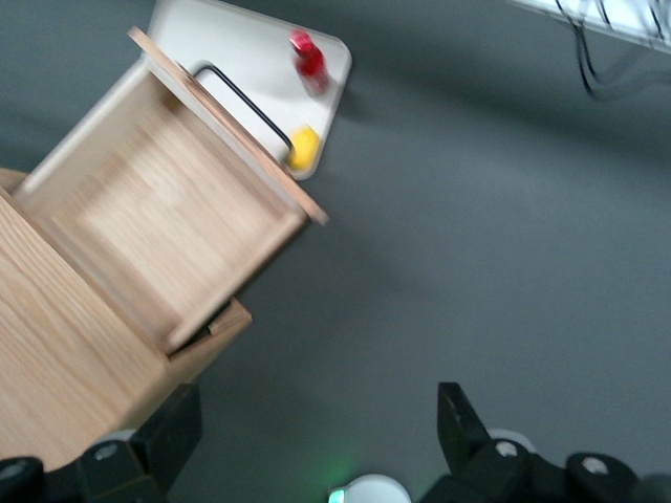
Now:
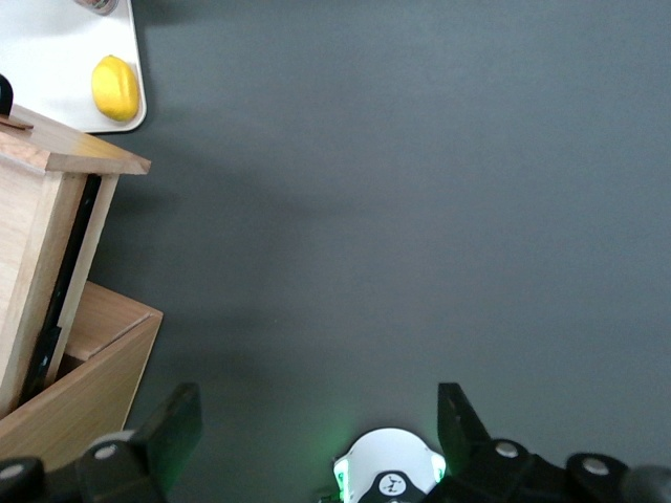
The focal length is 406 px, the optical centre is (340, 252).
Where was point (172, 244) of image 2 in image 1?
[285, 267]
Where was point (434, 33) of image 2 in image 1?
[532, 198]
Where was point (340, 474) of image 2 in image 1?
[335, 501]
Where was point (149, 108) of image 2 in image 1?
[316, 170]
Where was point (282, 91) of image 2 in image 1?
[412, 194]
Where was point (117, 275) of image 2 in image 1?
hidden
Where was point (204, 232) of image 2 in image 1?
[313, 268]
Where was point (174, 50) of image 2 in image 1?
[350, 139]
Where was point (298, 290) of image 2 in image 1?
[362, 338]
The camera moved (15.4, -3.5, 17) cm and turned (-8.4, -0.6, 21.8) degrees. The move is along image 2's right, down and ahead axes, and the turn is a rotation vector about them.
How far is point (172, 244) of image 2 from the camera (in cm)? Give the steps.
Match in image 1: (285, 267)
Lens distortion: small
Corrected for the turn = (285, 267) rotated by (8.4, 0.6, -21.8) degrees = (287, 227)
Shift in x = 287 - 172 = 115 px
Pixels from centre = 287 - 340 = -53 px
Depth = (focal length · move right - pixels from centre · move ahead) / shift = (406 · 15.4 - (-53) · 17) / 115 = (6252.4 - (-901)) / 115 = 7153.4 / 115 = 62.2 cm
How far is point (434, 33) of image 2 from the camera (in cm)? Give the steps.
Match in image 1: (532, 198)
Lens distortion: small
Corrected for the turn = (532, 198) rotated by (8.4, 0.6, -21.8) degrees = (499, 64)
Shift in x = 499 - 434 = 65 px
Pixels from centre = 499 - 340 = 159 px
Depth = (focal length · move right - pixels from centre · move ahead) / shift = (406 · 15.4 - 159 · 17) / 65 = (6252.4 - 2703) / 65 = 3549.4 / 65 = 54.6 cm
